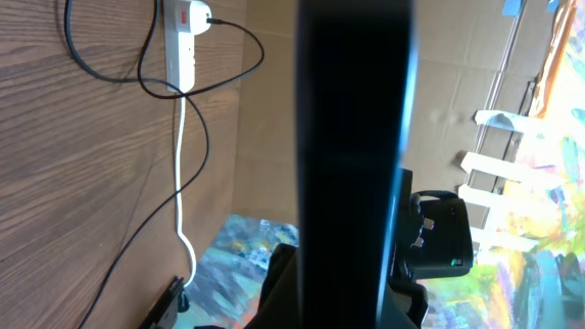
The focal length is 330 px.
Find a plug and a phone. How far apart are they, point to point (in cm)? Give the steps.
Plug: at (197, 12), depth ≈ 50.6 cm
Phone: at (353, 113), depth ≈ 4.4 cm
Gap across the image ≈ 28.0 cm
Depth gap = 50.6 - 4.4 = 46.2 cm
Total distance = sqrt(gap across the image^2 + depth gap^2) = sqrt(28.0^2 + 46.2^2) = 54.0 cm
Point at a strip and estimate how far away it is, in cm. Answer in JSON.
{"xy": [180, 61], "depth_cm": 54.3}
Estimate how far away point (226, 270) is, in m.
1.21
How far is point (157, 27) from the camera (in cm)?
50.0
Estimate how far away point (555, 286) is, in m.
1.16
